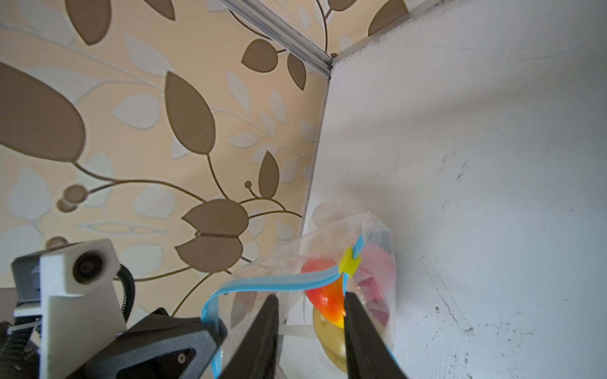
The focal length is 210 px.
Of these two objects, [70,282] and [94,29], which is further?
[94,29]

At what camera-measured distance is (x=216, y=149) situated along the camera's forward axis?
0.461 metres

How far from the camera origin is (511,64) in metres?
0.258

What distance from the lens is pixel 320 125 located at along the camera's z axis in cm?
57.1

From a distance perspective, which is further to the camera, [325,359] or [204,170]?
[204,170]

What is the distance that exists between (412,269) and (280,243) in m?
0.351

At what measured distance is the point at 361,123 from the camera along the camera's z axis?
1.428 ft

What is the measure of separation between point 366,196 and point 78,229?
480mm

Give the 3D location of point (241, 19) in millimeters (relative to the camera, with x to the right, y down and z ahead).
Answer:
(-159, -350, 479)

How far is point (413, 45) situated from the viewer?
37.5cm

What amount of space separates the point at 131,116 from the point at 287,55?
1.225ft

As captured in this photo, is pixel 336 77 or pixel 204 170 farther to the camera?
pixel 336 77

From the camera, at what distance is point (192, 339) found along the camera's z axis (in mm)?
138

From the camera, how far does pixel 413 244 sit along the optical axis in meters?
0.307

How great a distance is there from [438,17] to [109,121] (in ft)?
1.864

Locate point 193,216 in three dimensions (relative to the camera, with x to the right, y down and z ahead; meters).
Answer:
(-0.244, 0.062, 0.440)

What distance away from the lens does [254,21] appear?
0.487 metres

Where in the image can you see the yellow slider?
[349, 264]
